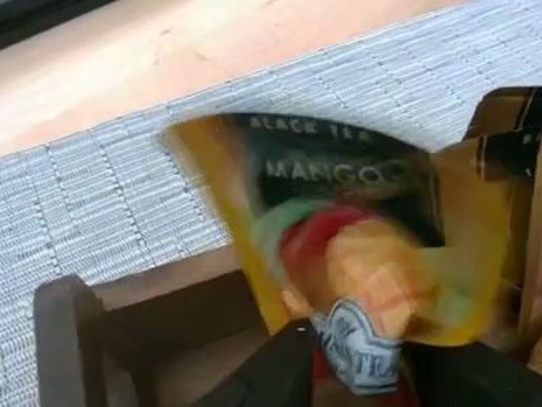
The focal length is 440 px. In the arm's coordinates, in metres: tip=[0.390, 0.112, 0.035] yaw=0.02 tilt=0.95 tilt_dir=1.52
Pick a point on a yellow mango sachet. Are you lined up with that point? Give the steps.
Yellow mango sachet: at (347, 246)
Where the gripper would land if lowered vertically: (358, 327)
Error right in the picture ≈ -0.006 m
Error up in the picture ≈ 0.007 m
Picture right, in the arm's axes = (cos(yaw), sin(yaw)) = (cos(0.02), sin(0.02)) = (1.000, 0.020)
Picture up, in the arm's axes = (-sin(yaw), cos(yaw)) = (-0.020, 1.000)
Move = error right · picture right + error up · picture up = -0.006 · (1.000, 0.020) + 0.007 · (-0.020, 1.000) = (-0.006, 0.007) m
New position = tip + move = (0.390, 0.112) + (-0.006, 0.007) = (0.384, 0.119) m
Length of the move = √((-0.006)² + 0.007²) = 0.009 m
Lined up (within 0.02 m)? 0.009 < 0.02, so yes
